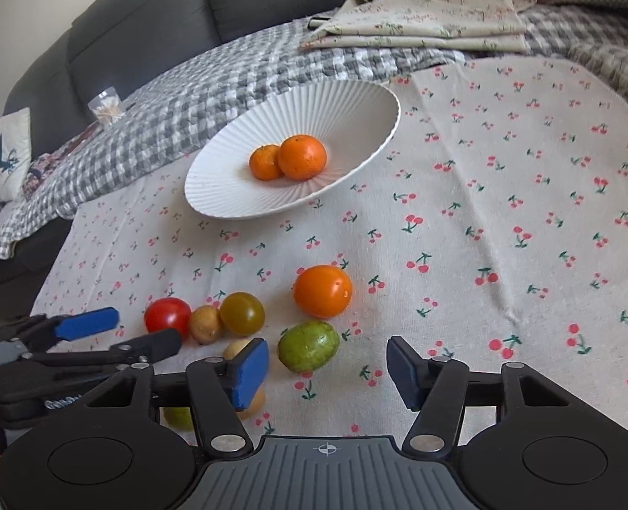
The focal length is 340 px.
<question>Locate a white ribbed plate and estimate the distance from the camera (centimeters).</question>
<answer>(364, 108), 30.4 centimetres</answer>
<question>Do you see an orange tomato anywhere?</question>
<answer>yep</answer>
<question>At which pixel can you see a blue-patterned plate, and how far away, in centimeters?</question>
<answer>no blue-patterned plate in this image</answer>
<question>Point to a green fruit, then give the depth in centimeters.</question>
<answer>(309, 345), 17.9 centimetres</answer>
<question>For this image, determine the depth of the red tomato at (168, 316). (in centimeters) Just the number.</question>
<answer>22.6</answer>
